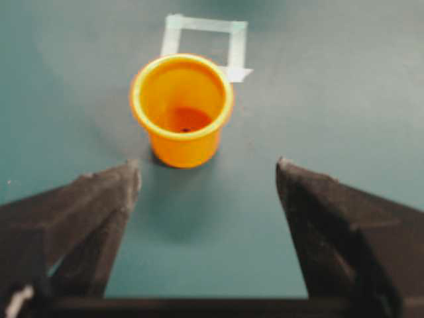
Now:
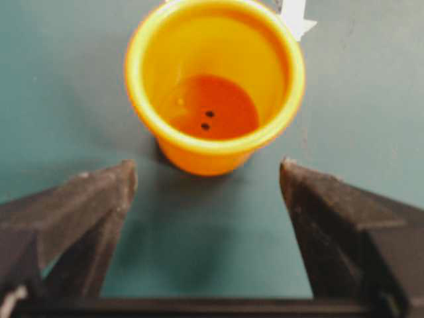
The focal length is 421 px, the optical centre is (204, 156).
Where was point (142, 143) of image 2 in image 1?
[142, 153]
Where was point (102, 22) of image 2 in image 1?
[111, 80]
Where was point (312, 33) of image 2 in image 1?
[249, 76]
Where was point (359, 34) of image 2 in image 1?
[280, 75]
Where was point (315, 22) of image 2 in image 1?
[251, 69]
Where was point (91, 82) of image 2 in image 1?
[107, 117]
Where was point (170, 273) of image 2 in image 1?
[166, 232]
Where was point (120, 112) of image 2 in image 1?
[127, 135]
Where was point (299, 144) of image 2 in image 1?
[245, 146]
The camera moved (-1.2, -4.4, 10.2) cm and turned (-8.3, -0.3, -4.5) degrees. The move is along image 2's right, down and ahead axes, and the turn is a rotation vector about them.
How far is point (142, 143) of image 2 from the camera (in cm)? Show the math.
Same point in image 1: (142, 153)
Lens distortion: small
Without the rotation = (142, 153) rotated by (8.3, 0.3, 4.5) degrees = (146, 87)
Shift in y = 87 - 143 = -56 px
Pixels from centre = 87 - 156 = -69 px
Depth = (focal length * move down - pixels from centre * move ahead) / shift = (421 * (-4.4) - (-69) * 10.2) / (-56) = (-1852.4 - (-703.8)) / (-56) = -1148.6 / (-56) = 20.5 cm
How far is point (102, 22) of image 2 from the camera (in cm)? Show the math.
Same point in image 1: (111, 80)
Lens distortion: small
Without the rotation = (111, 80) rotated by (8.3, 0.3, 4.5) degrees = (119, 8)
Shift in x = 119 - 102 = 17 px
Pixels from centre = 119 - 204 = -85 px
Depth = (focal length * move right - pixels from centre * move ahead) / shift = (421 * (-1.2) - (-85) * 10.2) / 17 = (-505.2 - (-867)) / 17 = 361.8 / 17 = 21.3 cm
